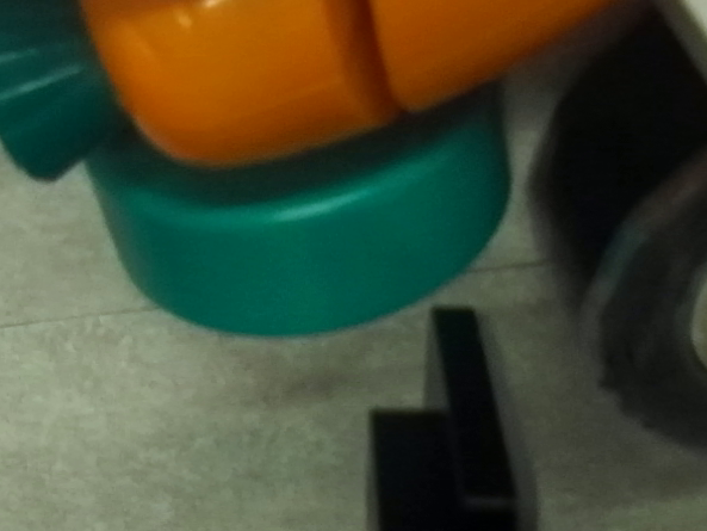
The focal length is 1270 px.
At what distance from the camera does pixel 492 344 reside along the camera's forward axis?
0.138 metres

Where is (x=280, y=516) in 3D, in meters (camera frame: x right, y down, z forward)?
(-0.012, 0.041, 0.209)

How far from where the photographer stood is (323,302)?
5.66 inches

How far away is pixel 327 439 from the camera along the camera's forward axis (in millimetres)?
199

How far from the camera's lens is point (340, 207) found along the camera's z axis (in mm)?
137

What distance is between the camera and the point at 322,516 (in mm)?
210

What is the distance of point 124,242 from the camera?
0.149m

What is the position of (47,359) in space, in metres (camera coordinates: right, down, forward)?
(-0.044, 0.013, 0.179)

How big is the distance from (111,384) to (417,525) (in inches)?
3.04

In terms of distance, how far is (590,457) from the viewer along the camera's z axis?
0.211 meters

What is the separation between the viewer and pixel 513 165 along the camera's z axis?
0.557 feet

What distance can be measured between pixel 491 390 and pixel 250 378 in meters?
0.066

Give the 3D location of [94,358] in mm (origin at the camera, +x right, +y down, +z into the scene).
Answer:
(-37, 13, 181)

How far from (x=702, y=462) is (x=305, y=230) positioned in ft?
0.353

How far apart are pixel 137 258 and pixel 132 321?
3.0 centimetres

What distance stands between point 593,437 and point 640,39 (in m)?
0.077

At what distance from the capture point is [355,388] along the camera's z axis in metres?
0.192
